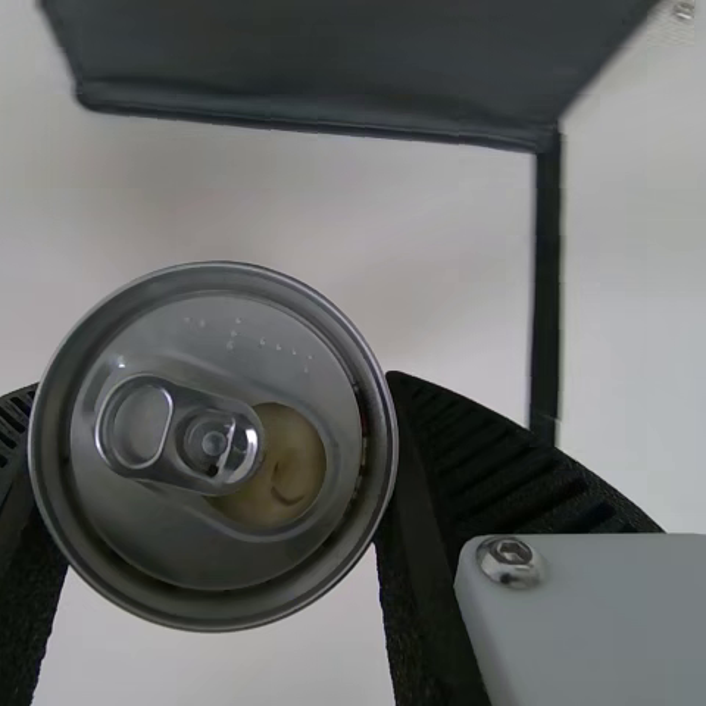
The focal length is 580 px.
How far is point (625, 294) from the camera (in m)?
0.34
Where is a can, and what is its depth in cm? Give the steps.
Pixel: (214, 433)
Edge pixels: (57, 544), (369, 349)
Size in the image = sqrt((369 - 57)^2 + (544 - 349)^2) = 368 px
Real size ≈ 5.6 cm
Distance = focal length * real size / size in the image = 580 * 5.6 / 368 = 8.8 cm
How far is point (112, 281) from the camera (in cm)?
34.5
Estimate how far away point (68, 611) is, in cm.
31.4
